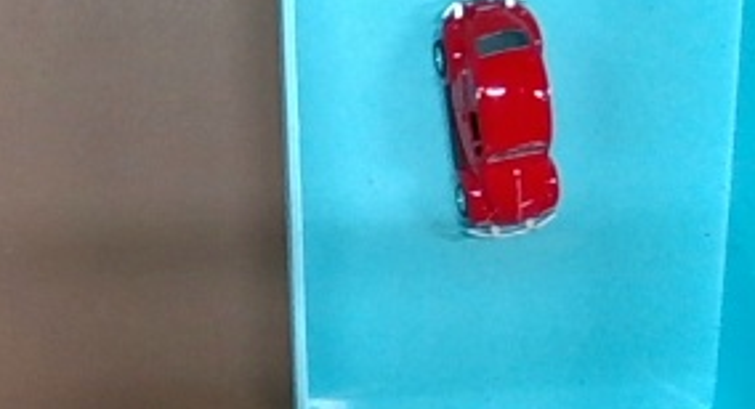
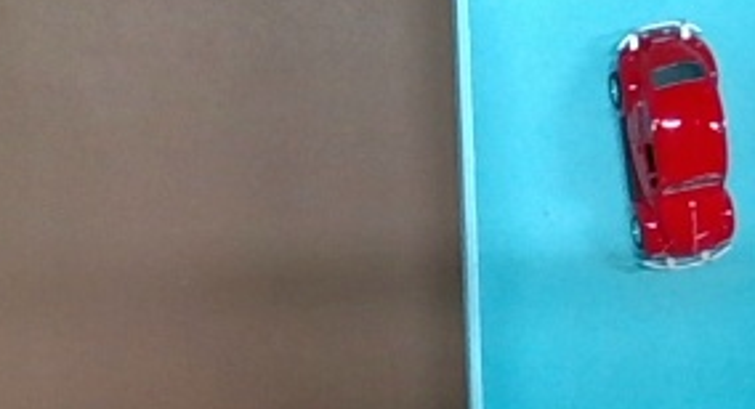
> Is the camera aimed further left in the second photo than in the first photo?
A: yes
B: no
A
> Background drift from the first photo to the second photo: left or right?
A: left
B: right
B
